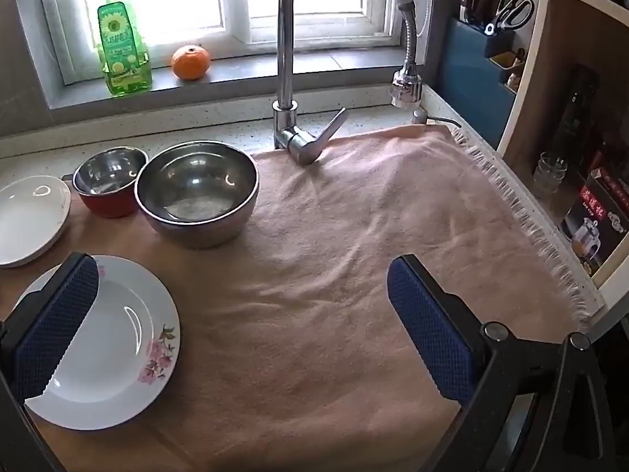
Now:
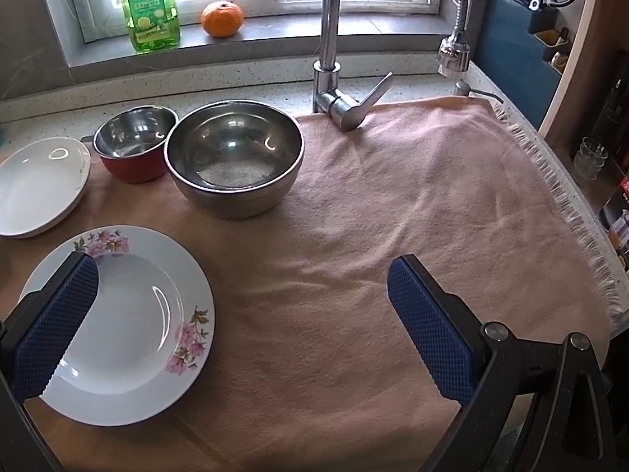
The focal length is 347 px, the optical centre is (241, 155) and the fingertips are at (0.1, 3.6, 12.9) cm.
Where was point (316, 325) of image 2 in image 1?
[273, 341]
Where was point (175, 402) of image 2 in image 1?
[146, 409]
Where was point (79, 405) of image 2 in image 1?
[62, 412]
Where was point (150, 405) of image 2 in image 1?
[124, 411]
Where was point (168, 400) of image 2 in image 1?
[139, 407]
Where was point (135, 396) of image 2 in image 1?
[111, 404]
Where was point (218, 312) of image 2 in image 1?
[184, 330]
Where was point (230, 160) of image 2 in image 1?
[194, 195]
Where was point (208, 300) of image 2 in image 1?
[175, 319]
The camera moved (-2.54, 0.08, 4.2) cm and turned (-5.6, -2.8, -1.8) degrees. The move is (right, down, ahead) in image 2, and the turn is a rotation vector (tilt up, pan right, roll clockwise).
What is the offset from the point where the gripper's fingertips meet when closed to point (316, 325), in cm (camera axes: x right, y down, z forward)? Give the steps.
Same point in image 1: (273, 341)
Lens distortion: too large to triangulate
Depth ≈ 27.7 cm
Right of the camera ≈ 6.6 cm
Down from the camera ≈ 15.1 cm
From the fingertips = (right, down, depth) − fingertips = (6.6, 15.1, 27.7) − (0.1, 3.6, 12.9) = (6.5, 11.5, 14.8) cm
Would the fingertips close on that exact spot? no
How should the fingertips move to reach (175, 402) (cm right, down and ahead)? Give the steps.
Same point in image 1: (146, 409)
Lens distortion: too large to triangulate
Depth ≈ 21.4 cm
Right of the camera ≈ -5.1 cm
Down from the camera ≈ 19.0 cm
From the fingertips = (right, down, depth) − fingertips = (-5.1, 19.0, 21.4) − (0.1, 3.6, 12.9) = (-5.2, 15.4, 8.5) cm
Would the fingertips close on that exact spot? no
